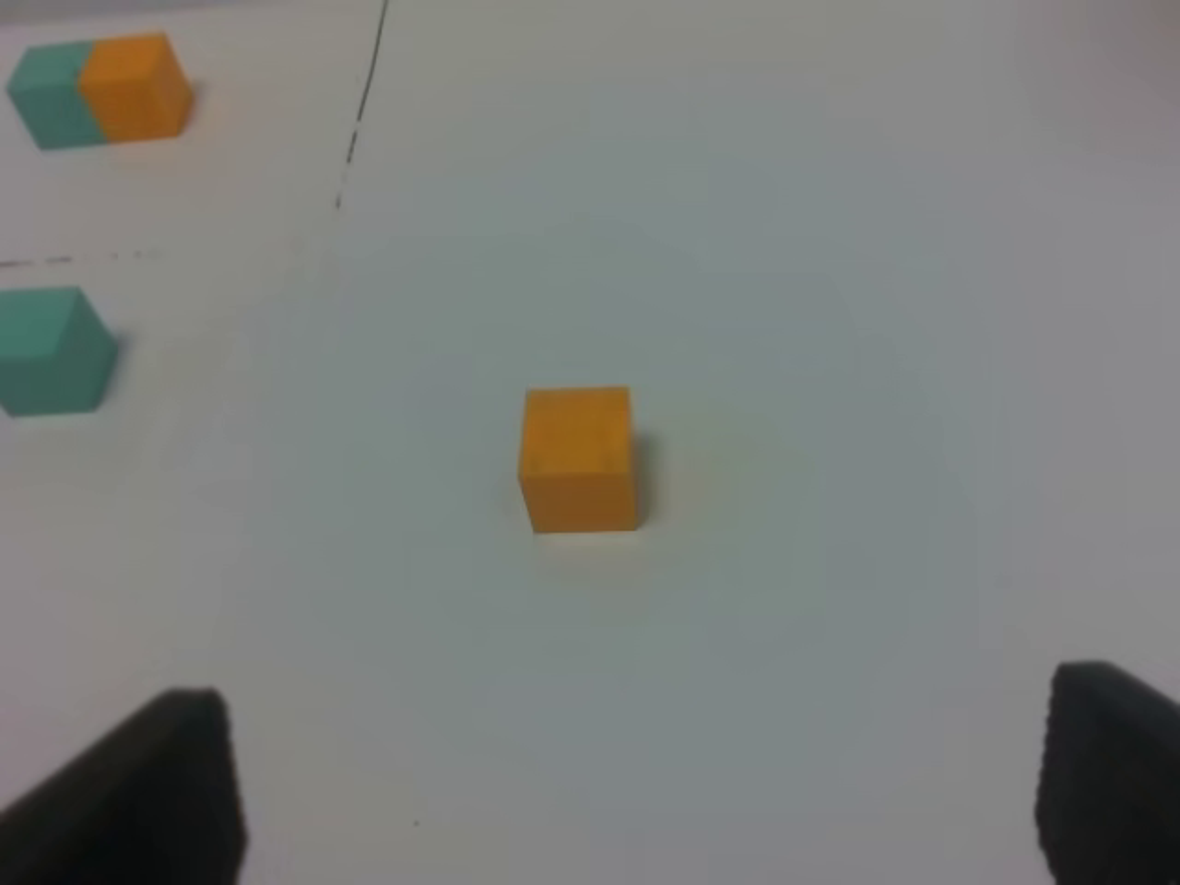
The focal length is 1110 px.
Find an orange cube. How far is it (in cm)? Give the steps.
Position in the image: (581, 460)
Edge pixels: (572, 387), (581, 531)
Apparent size = √((581 - 572)² + (531 - 387)²) = 144 px
Physical size ≈ 5.5 cm
Depth = focal length × physical size / apparent size = 1110 × 5.5 / 144 = 42.4 cm
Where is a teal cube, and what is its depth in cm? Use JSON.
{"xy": [54, 349], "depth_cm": 46.4}
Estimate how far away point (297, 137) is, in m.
0.620
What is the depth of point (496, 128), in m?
0.609
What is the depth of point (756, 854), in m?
0.351
